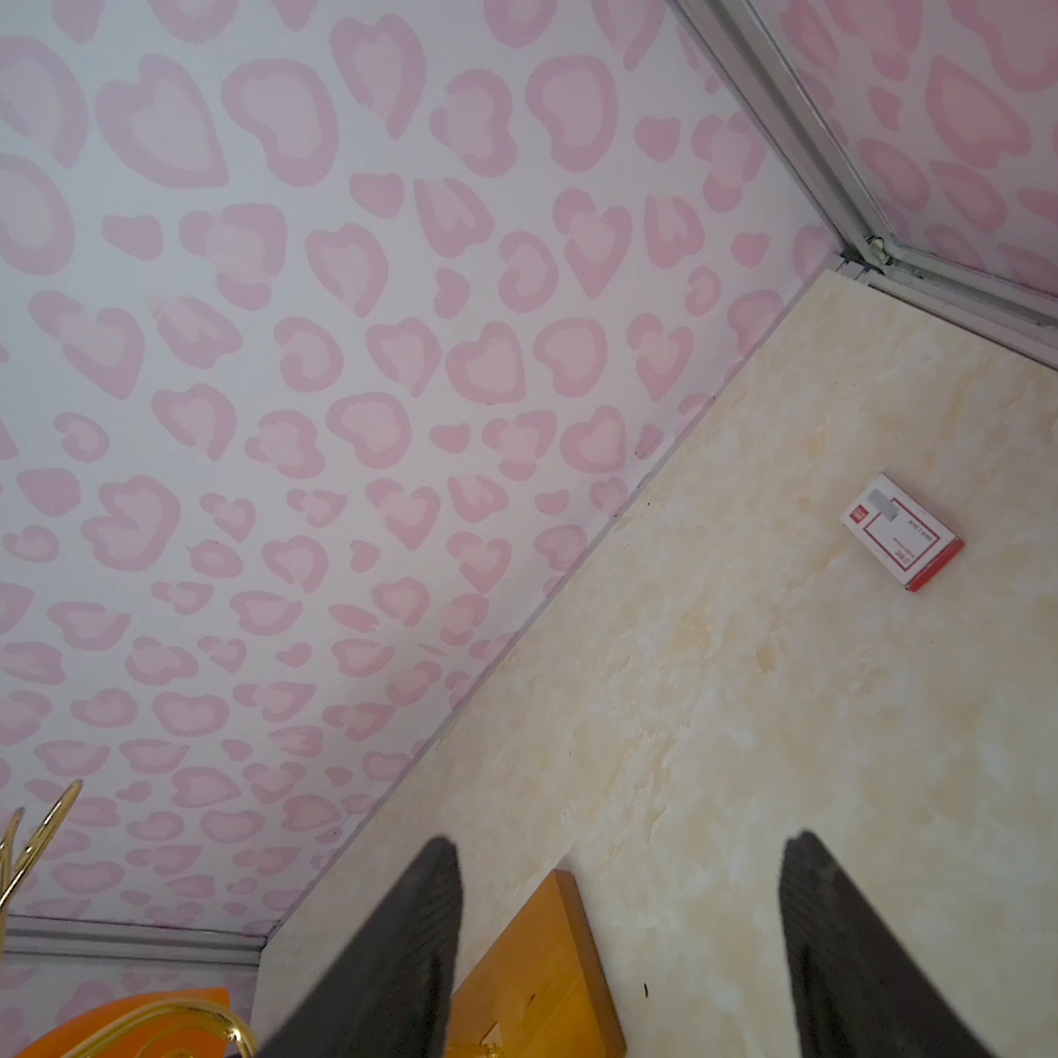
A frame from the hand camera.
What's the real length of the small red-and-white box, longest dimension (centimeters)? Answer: 6.9
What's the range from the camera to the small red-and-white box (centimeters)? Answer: 35.8
